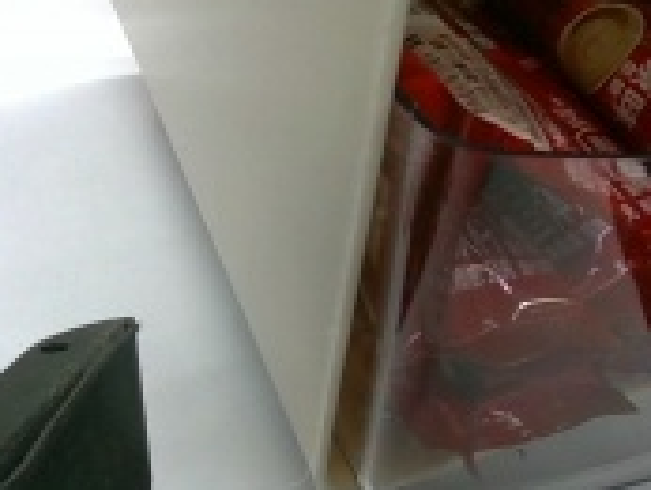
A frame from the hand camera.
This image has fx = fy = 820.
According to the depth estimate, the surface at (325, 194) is 0.074 meters from the camera.
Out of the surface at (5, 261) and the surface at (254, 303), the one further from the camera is the surface at (5, 261).
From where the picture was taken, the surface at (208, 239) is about 0.181 meters away.
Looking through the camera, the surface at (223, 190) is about 0.130 meters away.
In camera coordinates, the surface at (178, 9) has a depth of 0.132 meters.
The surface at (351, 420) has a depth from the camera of 0.103 meters.
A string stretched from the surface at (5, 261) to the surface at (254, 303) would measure 0.084 meters.
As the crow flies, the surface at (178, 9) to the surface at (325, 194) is 0.070 meters.
